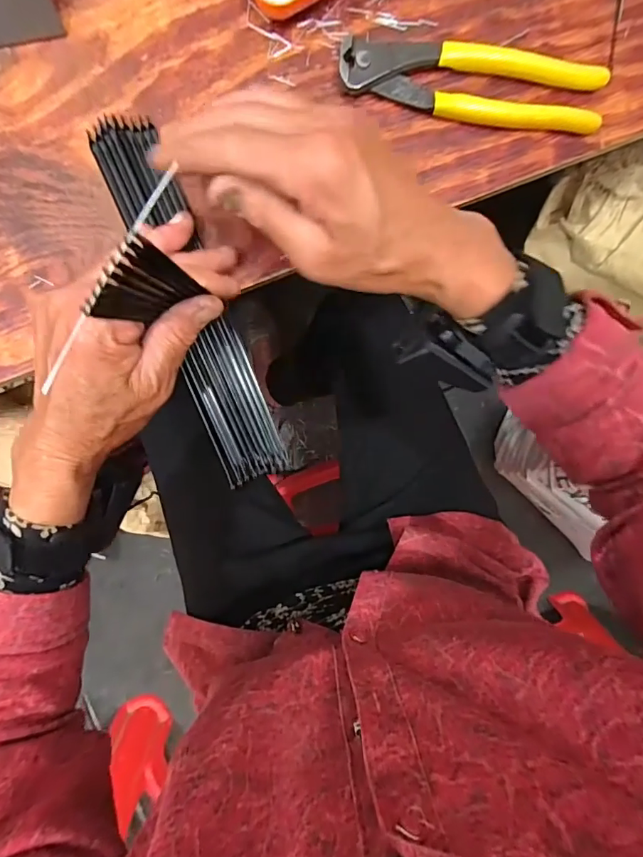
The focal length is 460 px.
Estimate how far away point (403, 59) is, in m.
0.281
